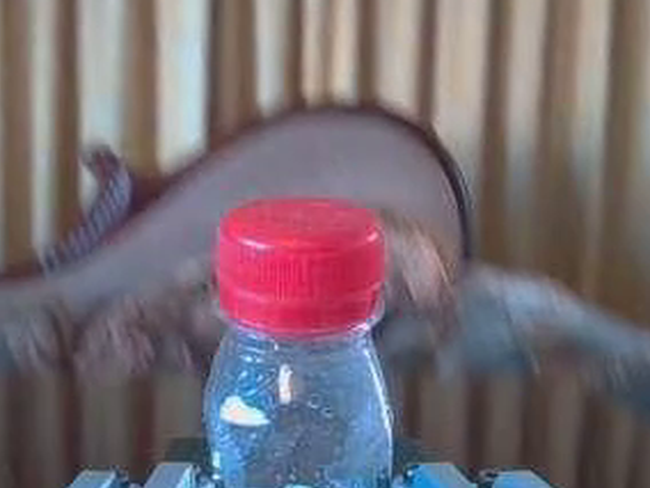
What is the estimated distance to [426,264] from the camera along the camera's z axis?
1732mm

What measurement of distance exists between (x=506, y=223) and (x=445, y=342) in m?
1.260

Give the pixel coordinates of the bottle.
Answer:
[298, 383]

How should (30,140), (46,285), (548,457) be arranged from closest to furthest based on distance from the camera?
(548,457) < (46,285) < (30,140)

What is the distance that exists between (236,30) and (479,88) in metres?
0.699

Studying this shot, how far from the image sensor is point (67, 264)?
73.98 inches

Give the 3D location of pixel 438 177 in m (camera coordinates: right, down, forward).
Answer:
(0.240, -0.143, 1.969)

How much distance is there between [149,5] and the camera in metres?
2.373

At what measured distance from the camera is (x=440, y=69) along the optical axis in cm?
255.6

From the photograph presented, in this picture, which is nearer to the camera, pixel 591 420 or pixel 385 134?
pixel 591 420

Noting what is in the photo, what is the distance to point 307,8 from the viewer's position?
2481 mm

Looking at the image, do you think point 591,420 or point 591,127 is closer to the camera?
point 591,420

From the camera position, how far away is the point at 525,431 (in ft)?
2.164

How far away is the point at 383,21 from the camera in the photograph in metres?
2.519

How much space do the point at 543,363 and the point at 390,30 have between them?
60.37 inches

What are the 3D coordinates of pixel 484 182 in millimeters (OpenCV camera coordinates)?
(445, -175, 2595)

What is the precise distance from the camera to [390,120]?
6.389 ft

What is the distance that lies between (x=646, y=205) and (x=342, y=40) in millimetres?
1013
